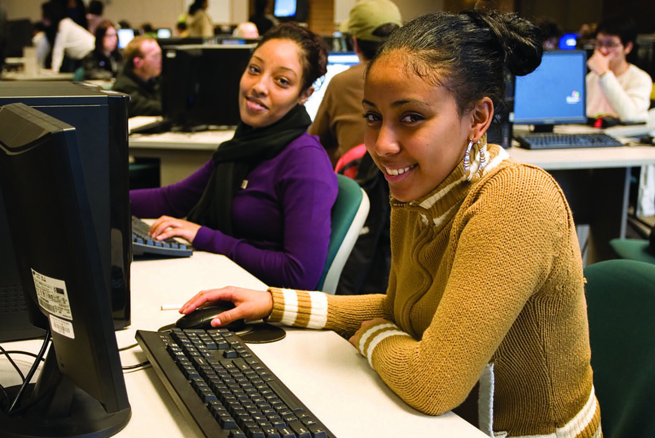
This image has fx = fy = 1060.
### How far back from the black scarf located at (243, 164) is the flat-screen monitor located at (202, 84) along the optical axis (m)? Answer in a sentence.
The extra depth of the flat-screen monitor located at (202, 84) over the black scarf located at (243, 164) is 1.4 metres.

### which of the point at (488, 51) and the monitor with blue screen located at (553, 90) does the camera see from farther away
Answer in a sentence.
Seen from the camera, of the point at (488, 51) and the monitor with blue screen located at (553, 90) the further one is the monitor with blue screen located at (553, 90).

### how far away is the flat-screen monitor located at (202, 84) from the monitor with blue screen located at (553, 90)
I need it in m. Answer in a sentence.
distance from the monitor with blue screen located at (553, 90) to the flat-screen monitor located at (202, 84) is roughly 1.4 metres

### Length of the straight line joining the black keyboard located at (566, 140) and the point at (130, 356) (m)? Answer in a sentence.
The 3D distance between the black keyboard located at (566, 140) and the point at (130, 356) comes to 2.3 metres.

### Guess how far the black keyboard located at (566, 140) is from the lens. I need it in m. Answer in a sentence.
Measured from the camera, the black keyboard located at (566, 140) is 3.9 metres away.

